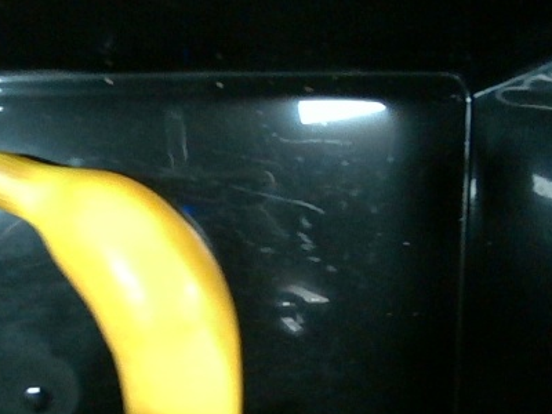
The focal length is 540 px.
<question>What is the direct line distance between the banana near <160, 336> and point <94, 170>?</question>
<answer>~5.4 centimetres</answer>
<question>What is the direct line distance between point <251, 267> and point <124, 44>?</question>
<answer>~7.9 centimetres</answer>
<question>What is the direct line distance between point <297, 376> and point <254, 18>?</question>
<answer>~11.5 centimetres</answer>
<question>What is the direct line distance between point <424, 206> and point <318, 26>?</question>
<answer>~7.3 centimetres</answer>
